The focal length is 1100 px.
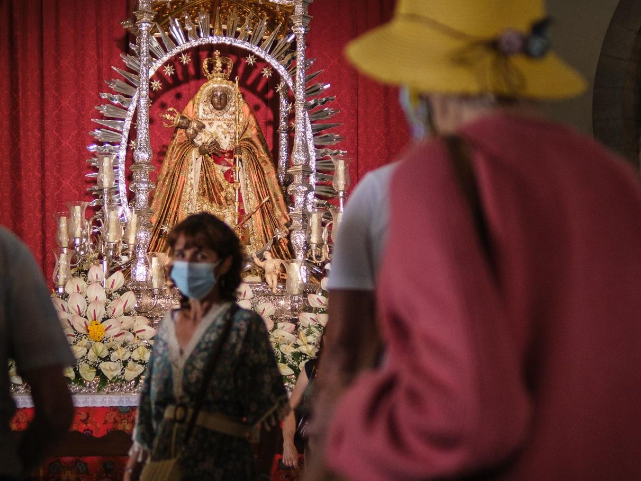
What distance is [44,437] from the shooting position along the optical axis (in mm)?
2186

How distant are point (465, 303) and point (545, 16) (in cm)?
47

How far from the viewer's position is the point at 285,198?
751cm

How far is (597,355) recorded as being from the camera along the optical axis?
3.69 ft

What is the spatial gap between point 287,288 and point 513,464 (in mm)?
5819

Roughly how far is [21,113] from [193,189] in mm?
1547

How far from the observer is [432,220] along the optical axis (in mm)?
1106

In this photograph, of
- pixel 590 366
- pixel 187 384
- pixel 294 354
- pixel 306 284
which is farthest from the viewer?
pixel 306 284

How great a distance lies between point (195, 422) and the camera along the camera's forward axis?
3122 mm

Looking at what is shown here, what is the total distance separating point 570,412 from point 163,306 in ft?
19.1

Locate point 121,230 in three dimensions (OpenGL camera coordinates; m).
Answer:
(-1.23, 0.07, -6.95)

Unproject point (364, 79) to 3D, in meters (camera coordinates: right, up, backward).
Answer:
(0.33, 1.19, -8.15)

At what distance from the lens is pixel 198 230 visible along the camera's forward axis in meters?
3.43

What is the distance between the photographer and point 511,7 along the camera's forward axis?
128 centimetres

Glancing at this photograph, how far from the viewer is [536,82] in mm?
1306

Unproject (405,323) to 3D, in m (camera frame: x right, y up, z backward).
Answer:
(0.09, -0.09, -1.15)

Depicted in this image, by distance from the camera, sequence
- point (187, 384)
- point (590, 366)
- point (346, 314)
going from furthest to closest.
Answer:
point (187, 384) > point (346, 314) > point (590, 366)

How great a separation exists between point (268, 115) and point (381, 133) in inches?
33.0

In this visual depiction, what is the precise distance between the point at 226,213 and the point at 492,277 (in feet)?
20.7

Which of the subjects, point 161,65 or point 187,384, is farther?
point 161,65

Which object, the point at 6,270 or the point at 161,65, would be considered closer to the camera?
the point at 6,270

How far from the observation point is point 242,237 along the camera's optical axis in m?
7.36

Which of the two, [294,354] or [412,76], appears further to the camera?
[294,354]
